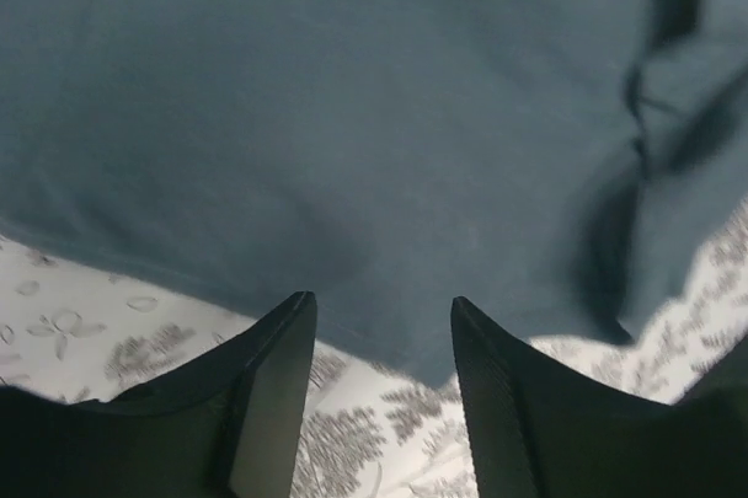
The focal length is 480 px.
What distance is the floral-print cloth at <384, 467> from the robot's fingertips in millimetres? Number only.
132
